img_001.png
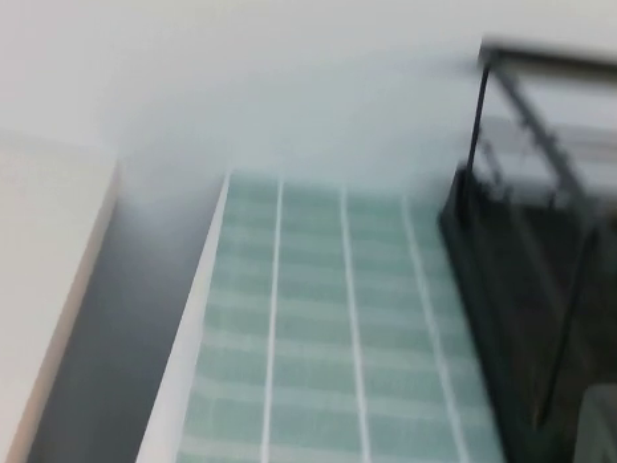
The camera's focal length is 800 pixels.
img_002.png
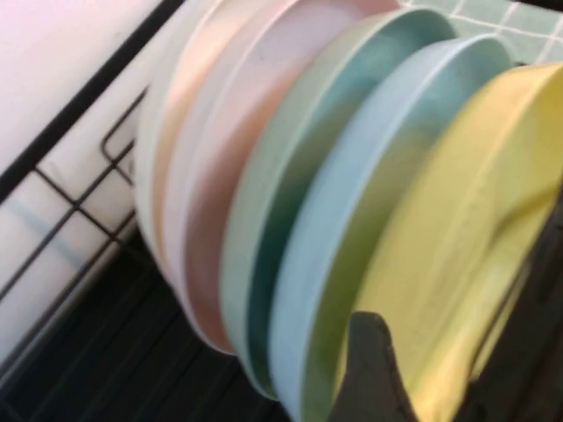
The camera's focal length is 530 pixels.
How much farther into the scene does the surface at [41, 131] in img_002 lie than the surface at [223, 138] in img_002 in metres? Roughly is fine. Depth difference is 0.09 meters.
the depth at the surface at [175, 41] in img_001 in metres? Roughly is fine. The depth is 0.62 meters.
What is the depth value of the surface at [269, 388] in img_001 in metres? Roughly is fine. The depth is 0.44 meters.
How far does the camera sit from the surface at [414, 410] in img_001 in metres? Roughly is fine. Close to 0.44 meters.
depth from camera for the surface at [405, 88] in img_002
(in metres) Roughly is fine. Looks like 0.16 meters.
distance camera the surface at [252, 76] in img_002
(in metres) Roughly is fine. It's roughly 0.18 meters from the lens.
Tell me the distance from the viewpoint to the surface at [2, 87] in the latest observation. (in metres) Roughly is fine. The surface at [2, 87] in the latest observation sits about 0.25 meters away.
